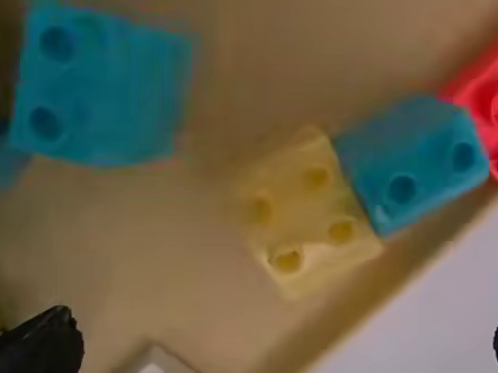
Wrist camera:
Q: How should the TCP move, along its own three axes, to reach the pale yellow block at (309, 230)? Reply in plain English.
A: Relative to the gripper's fingertips, the pale yellow block at (309, 230) is positioned 0.7 centimeters to the right, 0.6 centimeters up and 3.0 centimeters forward.
